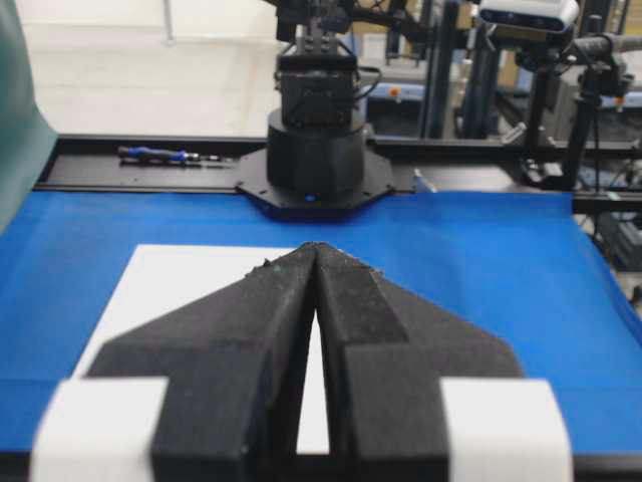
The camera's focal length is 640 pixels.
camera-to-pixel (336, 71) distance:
0.7 m
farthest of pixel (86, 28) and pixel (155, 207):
Pixel (86, 28)
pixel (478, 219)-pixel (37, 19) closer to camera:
Pixel (478, 219)
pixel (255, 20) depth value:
3.7 m
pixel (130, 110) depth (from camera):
3.0 m
